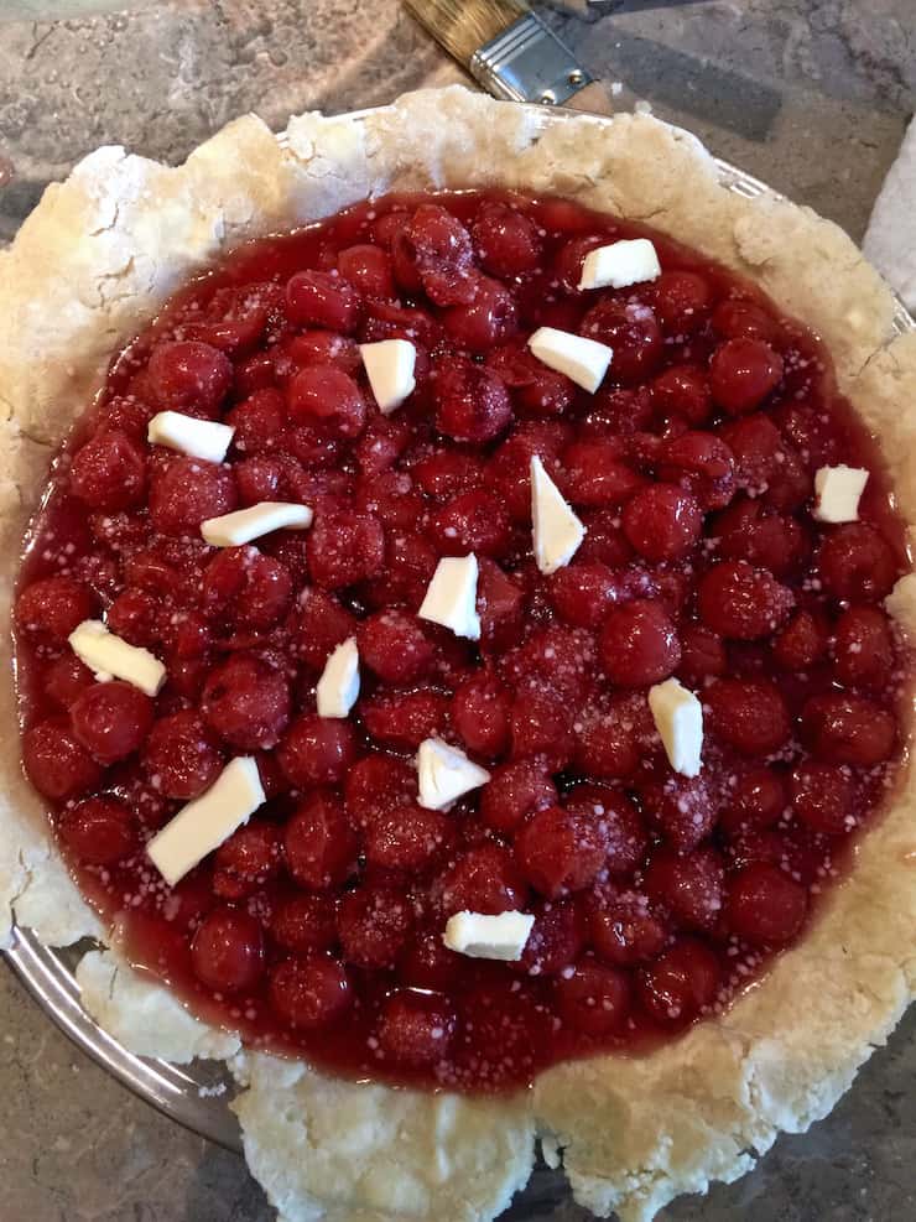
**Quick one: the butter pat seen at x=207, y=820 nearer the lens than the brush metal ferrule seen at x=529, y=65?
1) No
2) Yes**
2

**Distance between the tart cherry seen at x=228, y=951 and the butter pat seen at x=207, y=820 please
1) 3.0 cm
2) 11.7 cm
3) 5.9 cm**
1

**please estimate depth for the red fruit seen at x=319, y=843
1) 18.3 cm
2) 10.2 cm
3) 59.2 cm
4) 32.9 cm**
4

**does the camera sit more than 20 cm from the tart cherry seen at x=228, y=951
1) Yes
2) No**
1

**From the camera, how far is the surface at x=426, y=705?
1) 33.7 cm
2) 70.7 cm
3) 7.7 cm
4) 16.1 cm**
1

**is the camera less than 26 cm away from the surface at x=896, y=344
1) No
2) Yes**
1

